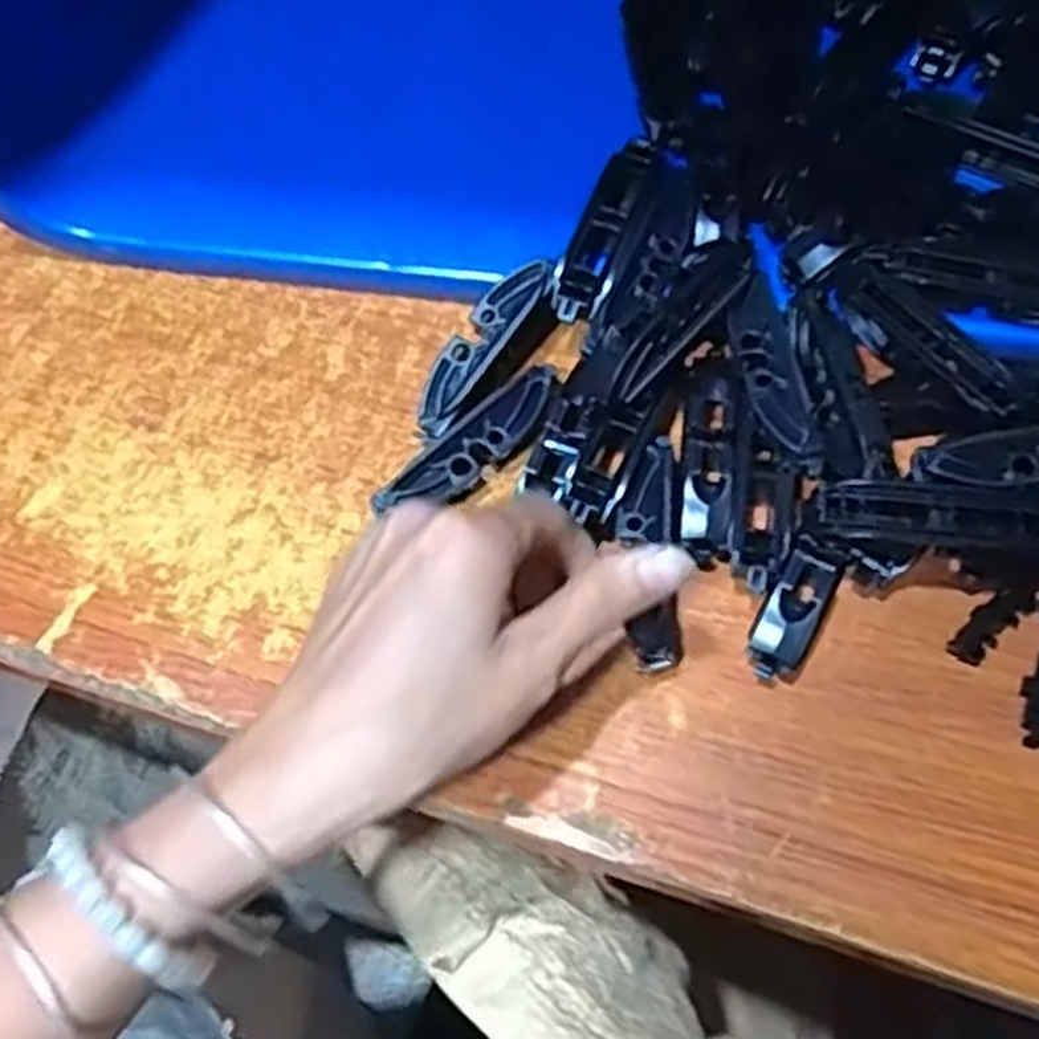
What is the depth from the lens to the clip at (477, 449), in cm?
36.1
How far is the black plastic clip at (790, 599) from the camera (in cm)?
33.9
